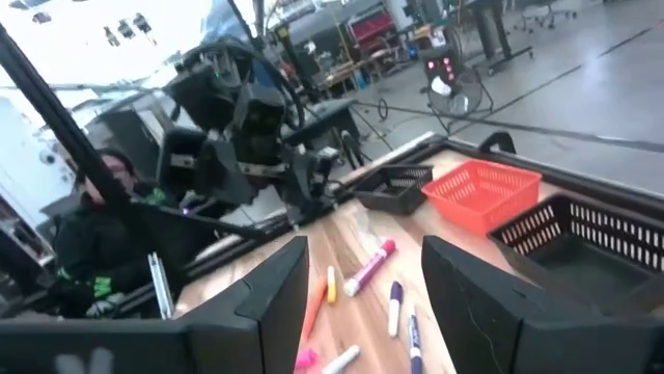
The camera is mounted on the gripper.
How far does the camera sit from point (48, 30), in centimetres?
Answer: The distance between the lens and point (48, 30) is 355.3 centimetres.
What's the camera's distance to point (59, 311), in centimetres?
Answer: Measured from the camera, point (59, 311) is 77.5 centimetres away.
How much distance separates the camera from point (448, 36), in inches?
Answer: In this image, the depth of point (448, 36) is roughly 157.1 inches.
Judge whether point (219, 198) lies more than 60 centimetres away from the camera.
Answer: No.
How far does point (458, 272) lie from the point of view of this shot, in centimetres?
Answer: The camera sees point (458, 272) at a depth of 8.1 centimetres.
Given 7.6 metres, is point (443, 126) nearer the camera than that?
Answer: Yes.
